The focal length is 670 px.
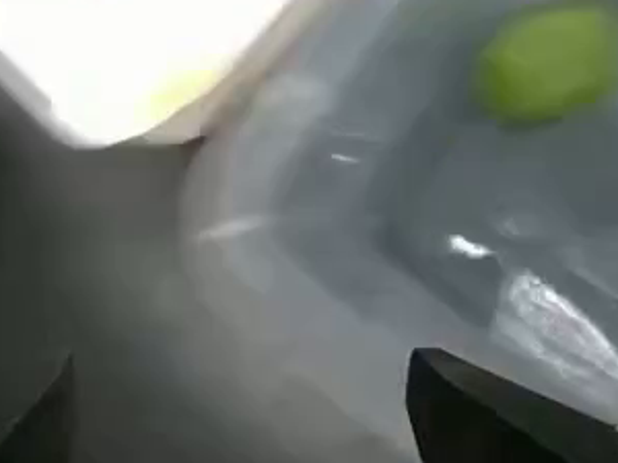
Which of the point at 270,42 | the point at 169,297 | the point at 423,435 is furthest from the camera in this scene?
the point at 169,297

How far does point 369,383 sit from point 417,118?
12.3 cm

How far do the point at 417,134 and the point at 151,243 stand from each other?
0.136m

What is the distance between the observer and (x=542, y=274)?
30.8 cm

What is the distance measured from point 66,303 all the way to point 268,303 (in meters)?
0.107

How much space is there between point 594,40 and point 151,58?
182 mm

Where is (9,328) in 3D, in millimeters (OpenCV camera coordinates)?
(-161, 52, 339)

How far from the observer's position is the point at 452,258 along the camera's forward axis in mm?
312

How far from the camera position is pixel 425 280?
314 millimetres

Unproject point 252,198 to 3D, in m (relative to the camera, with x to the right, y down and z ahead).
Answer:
(-0.028, -0.016, 0.326)

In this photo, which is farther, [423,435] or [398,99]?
[398,99]

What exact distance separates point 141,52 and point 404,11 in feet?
0.398

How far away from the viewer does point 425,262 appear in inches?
12.36

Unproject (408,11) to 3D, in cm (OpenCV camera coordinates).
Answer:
(4.3, -9.8, 31.8)

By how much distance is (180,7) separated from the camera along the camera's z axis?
31.5 centimetres

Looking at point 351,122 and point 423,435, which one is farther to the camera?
point 351,122

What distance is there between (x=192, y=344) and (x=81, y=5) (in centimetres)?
17.6

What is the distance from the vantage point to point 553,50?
274mm

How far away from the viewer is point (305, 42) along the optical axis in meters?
0.323

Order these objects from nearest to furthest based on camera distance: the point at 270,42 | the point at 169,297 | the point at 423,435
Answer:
the point at 423,435, the point at 270,42, the point at 169,297

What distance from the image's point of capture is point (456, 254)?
1.024 ft

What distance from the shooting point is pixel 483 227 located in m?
0.311

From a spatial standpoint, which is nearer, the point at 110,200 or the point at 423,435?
the point at 423,435
